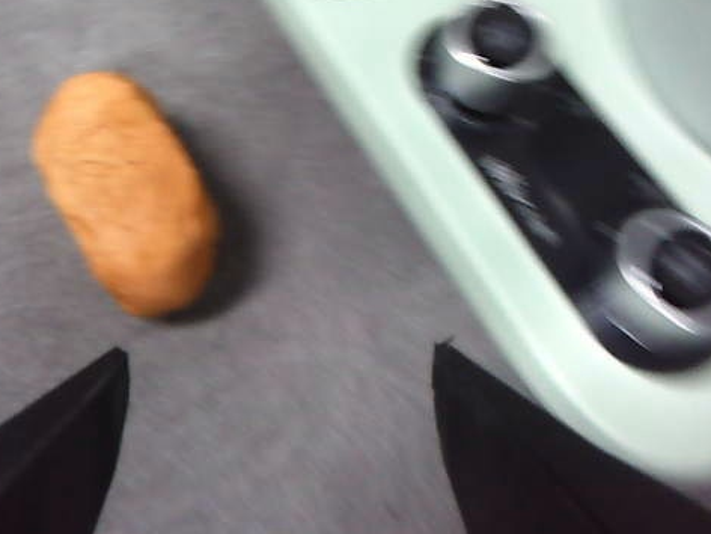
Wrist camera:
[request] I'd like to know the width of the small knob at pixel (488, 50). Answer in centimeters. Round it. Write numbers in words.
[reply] four centimetres
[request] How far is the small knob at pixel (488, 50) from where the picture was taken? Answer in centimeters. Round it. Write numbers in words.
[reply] twenty-one centimetres
